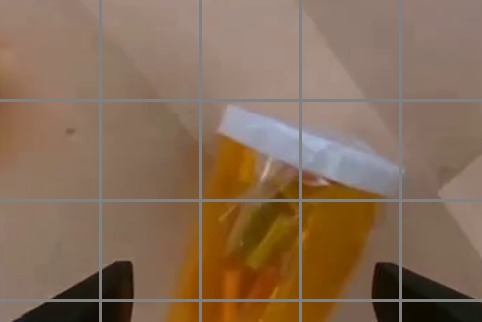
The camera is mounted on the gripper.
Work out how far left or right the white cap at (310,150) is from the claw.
right 0.8 cm
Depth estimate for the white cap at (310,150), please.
8.9 cm
